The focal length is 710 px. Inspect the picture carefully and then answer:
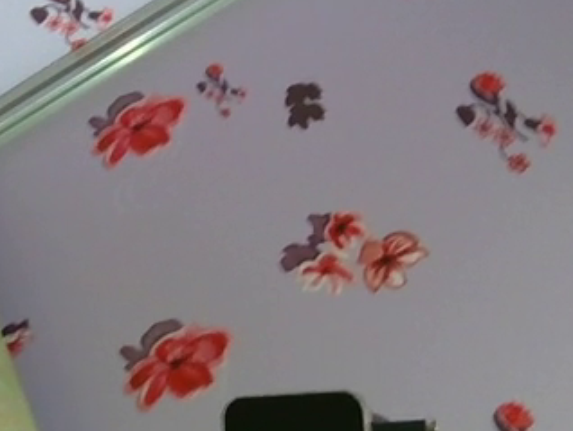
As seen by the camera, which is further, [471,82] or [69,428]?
[471,82]

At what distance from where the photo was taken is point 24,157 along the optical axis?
2.713ft

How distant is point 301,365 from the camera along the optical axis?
2.304ft

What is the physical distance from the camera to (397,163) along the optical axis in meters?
0.75

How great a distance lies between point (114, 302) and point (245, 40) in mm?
335

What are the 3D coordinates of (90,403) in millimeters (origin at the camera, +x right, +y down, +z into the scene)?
(-204, 195, 719)

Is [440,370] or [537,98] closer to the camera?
[440,370]

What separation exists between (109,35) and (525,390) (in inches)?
23.25

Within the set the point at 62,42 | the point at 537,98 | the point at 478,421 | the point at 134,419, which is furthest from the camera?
the point at 62,42

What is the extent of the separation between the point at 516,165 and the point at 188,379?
39.7 cm

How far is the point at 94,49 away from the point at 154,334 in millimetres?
343

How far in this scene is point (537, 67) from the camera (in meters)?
0.76

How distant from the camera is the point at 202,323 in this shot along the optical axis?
2.395 ft

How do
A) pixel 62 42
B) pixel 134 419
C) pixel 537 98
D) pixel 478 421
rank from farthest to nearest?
pixel 62 42 > pixel 537 98 > pixel 134 419 > pixel 478 421

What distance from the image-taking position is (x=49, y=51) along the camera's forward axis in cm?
80.4

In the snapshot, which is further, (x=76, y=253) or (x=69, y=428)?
(x=76, y=253)

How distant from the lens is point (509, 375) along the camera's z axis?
0.67 m

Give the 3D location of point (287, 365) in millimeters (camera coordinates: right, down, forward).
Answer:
(0, 150, 704)

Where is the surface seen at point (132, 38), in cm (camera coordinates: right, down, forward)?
(-18.0, -20.6, 82.2)

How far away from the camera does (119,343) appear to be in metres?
0.73

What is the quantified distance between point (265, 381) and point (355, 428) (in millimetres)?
517

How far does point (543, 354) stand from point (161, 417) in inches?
14.77

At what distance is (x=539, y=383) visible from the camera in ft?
2.18
